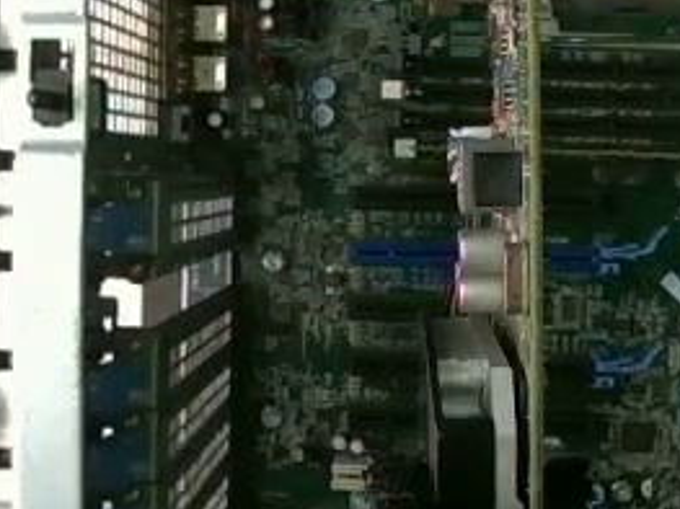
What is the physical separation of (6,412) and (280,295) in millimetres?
126

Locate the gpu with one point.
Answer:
(502, 127)

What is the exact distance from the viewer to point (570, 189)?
1.213ft

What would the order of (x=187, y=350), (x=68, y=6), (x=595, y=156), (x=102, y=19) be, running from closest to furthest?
1. (x=68, y=6)
2. (x=102, y=19)
3. (x=187, y=350)
4. (x=595, y=156)

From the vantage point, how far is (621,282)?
37.1 cm

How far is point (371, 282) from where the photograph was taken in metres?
0.381

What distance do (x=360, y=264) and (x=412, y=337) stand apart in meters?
0.033

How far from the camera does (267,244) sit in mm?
385

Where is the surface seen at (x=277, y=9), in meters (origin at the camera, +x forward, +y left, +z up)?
(0.374, 0.022, 0.091)

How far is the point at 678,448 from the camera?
1.227 feet

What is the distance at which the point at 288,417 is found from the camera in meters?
0.390

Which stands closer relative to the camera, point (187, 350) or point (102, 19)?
point (102, 19)

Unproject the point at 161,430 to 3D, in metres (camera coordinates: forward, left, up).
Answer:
(0.290, 0.049, -0.048)

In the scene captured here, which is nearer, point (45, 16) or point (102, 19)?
point (45, 16)

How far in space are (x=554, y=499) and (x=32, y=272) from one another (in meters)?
0.144

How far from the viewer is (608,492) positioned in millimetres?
378

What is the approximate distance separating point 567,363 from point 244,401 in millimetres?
122

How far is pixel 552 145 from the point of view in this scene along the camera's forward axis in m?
0.369
